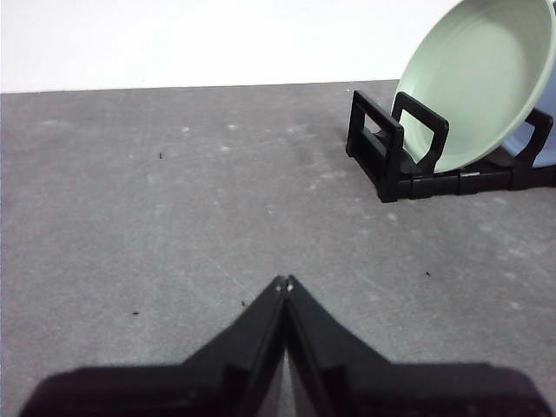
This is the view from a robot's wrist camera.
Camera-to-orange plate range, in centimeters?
not in frame
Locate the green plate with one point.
[477, 82]
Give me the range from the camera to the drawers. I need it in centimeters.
no drawers in this image
